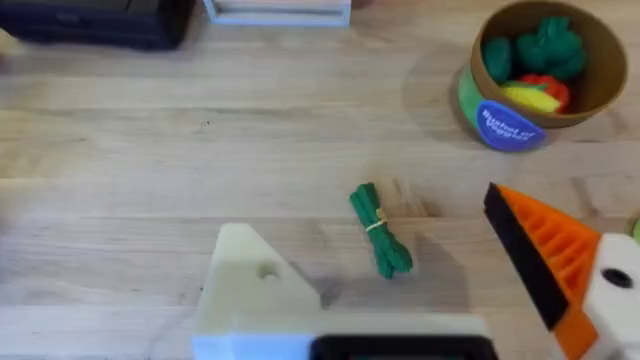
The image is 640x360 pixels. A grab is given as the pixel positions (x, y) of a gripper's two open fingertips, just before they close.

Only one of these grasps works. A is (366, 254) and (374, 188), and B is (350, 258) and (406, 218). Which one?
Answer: B

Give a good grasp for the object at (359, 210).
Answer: [[356, 238], [396, 223]]

